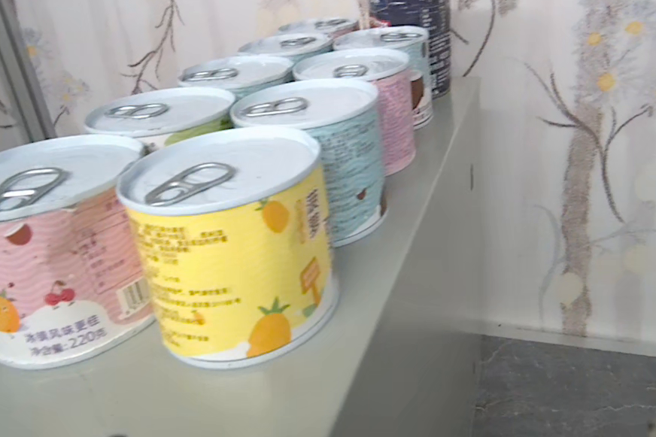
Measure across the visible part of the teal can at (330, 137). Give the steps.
Real span ≈ 8.5 cm
Opposite edges: (287, 84), (385, 206)
Span in pixels = √((385 - 287)² + (206 - 84)²) = 156 px
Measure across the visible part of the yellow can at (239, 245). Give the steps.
Real span ≈ 6.7 cm
Opposite edges: (146, 275), (327, 218)
Span in pixels = √((327 - 146)² + (275 - 218)²) = 190 px
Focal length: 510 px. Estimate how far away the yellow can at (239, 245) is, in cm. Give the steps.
Distance = focal length · real span / span in pixels = 510 · 6.7 / 190 = 18.0 cm
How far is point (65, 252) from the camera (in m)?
0.18
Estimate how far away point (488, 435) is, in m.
0.56
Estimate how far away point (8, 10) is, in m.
0.74
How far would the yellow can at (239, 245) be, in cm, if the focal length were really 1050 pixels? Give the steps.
Distance = focal length · real span / span in pixels = 1050 · 6.7 / 190 = 37.0 cm
